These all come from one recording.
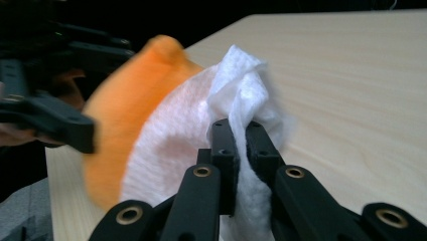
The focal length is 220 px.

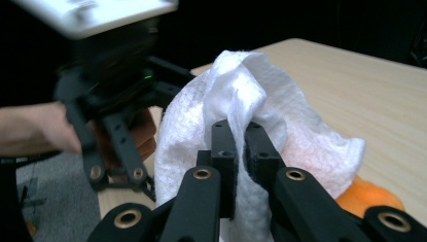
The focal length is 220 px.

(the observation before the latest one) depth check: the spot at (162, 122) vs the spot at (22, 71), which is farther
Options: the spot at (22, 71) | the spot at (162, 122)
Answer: the spot at (22, 71)
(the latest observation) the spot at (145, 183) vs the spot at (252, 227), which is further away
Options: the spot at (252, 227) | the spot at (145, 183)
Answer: the spot at (145, 183)
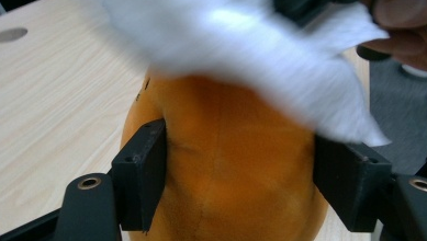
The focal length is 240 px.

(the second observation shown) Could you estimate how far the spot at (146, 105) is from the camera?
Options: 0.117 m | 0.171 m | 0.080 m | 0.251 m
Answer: 0.171 m
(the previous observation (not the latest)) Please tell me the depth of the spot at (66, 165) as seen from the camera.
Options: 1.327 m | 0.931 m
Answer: 1.327 m
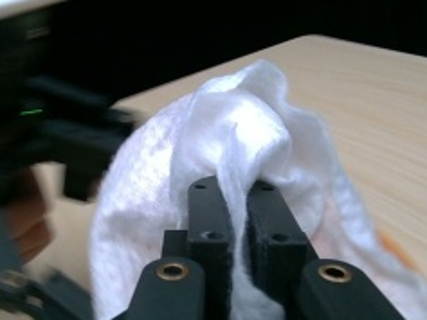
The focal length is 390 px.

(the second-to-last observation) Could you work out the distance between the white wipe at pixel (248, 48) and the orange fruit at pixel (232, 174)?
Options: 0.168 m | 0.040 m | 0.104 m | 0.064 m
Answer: 0.040 m
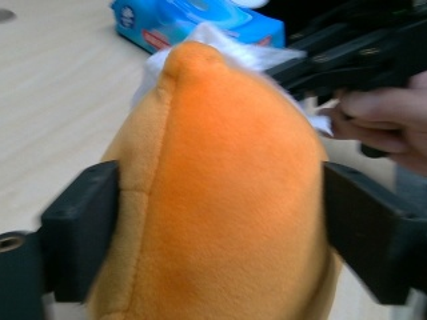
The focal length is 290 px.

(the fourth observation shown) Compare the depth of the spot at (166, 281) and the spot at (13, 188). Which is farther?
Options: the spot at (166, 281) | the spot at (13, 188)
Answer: the spot at (13, 188)
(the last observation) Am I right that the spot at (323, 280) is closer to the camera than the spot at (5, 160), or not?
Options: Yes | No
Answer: Yes
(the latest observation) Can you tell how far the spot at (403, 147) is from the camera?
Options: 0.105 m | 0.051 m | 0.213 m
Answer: 0.213 m
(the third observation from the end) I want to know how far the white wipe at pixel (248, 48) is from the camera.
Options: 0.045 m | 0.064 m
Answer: 0.064 m
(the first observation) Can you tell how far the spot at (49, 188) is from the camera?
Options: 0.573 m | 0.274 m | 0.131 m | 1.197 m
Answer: 0.274 m
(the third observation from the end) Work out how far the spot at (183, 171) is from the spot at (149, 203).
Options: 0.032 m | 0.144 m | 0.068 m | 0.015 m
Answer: 0.015 m
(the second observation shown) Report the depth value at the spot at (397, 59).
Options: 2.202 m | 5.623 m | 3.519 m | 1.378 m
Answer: 1.378 m
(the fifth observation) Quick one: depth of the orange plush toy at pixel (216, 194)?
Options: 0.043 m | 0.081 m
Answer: 0.081 m
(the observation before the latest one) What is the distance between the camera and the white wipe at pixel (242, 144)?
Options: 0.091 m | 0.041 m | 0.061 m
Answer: 0.091 m
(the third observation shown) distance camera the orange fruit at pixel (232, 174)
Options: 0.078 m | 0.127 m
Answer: 0.078 m
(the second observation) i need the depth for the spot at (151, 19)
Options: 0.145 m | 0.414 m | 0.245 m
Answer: 0.145 m
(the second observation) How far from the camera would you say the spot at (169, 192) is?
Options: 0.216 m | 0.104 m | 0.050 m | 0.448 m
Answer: 0.104 m
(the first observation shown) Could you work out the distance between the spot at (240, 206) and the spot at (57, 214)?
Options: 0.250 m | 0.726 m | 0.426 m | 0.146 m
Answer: 0.250 m
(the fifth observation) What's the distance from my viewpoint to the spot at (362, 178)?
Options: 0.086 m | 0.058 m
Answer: 0.086 m
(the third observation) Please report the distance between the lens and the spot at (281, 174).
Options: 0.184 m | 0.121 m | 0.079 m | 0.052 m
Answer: 0.079 m
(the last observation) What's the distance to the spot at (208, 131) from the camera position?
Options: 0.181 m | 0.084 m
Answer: 0.084 m
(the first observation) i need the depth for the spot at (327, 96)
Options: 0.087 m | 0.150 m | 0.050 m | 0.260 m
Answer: 0.260 m
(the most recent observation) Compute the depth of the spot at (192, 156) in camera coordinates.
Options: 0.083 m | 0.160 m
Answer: 0.083 m
